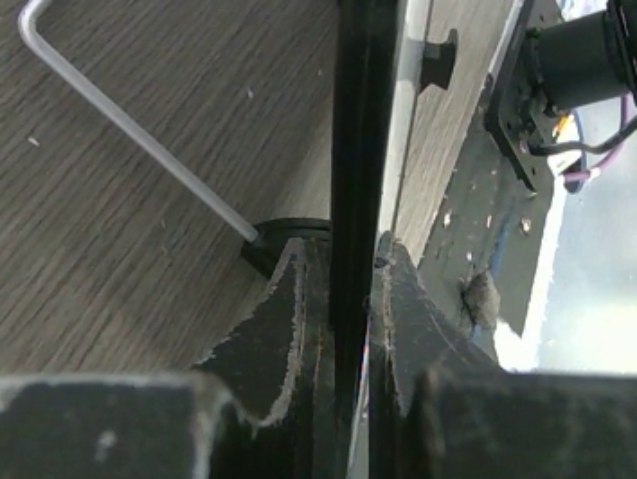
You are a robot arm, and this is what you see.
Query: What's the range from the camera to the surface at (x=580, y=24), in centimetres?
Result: The surface at (x=580, y=24) sits about 46.7 centimetres away.
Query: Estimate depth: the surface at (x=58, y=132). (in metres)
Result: Close to 0.210 metres.
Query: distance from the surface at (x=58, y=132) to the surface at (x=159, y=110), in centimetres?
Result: Roughly 3.9 centimetres.
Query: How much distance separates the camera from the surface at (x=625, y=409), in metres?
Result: The camera is 0.033 metres from the surface at (x=625, y=409).
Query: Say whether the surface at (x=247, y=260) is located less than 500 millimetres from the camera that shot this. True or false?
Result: true
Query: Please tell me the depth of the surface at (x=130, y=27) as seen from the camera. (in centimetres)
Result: 23.4 centimetres or so.
